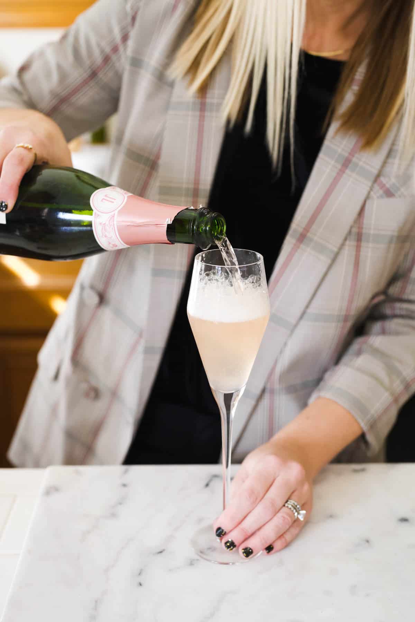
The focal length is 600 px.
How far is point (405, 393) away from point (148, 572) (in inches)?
20.2

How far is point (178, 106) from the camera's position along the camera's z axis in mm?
910

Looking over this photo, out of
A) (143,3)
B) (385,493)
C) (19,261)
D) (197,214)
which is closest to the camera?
(197,214)

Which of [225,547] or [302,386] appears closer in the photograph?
[225,547]

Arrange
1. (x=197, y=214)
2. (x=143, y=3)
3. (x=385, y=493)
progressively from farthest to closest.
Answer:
(x=143, y=3) → (x=385, y=493) → (x=197, y=214)

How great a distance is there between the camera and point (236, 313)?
56cm

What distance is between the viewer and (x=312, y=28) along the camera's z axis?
3.09ft

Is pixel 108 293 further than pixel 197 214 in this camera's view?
Yes

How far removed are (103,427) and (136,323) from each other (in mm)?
199

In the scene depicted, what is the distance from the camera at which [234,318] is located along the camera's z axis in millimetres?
556

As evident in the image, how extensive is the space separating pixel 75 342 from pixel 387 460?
2.26 feet

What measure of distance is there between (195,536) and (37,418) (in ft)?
1.96

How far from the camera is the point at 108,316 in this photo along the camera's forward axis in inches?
39.8

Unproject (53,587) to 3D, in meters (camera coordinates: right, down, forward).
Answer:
(-0.14, 0.25, 0.55)

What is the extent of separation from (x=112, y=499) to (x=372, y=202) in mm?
570

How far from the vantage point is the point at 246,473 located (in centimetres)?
70

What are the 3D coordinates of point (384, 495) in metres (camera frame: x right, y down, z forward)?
(0.21, 0.22, 0.71)

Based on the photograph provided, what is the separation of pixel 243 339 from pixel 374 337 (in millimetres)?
449

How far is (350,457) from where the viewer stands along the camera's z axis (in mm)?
1004

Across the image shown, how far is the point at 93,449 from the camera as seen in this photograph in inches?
41.7

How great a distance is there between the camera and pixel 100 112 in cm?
105

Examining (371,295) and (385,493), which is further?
(371,295)

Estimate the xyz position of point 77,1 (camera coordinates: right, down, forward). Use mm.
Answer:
(-409, -977, 1883)
